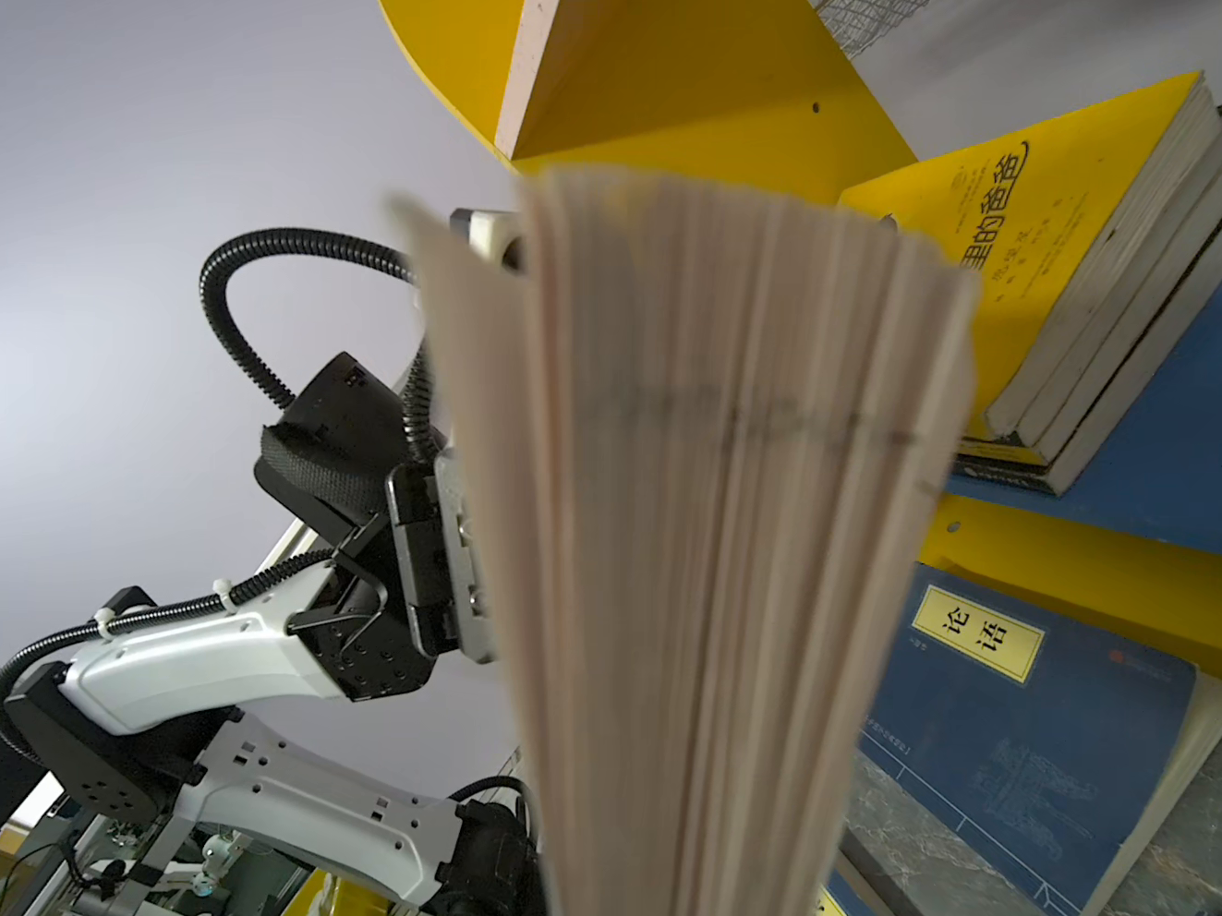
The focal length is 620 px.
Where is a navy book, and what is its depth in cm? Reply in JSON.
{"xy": [1048, 732], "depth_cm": 33.1}
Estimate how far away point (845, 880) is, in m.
0.38
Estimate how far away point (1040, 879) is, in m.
0.30
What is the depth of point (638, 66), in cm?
36.7
